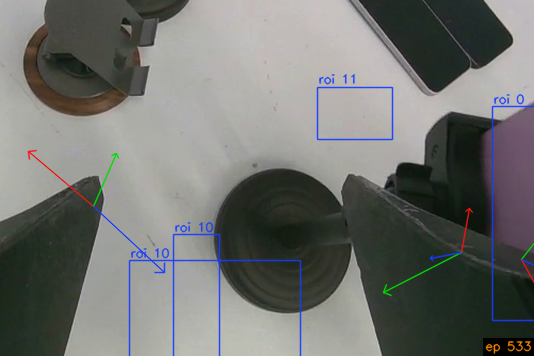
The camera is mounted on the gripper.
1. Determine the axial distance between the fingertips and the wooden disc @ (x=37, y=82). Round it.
16 centimeters.
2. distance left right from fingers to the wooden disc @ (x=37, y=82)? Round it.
Left 15 centimeters.
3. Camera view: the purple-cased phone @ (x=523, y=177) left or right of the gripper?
Right.
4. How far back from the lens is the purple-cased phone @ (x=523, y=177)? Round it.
12 centimeters.
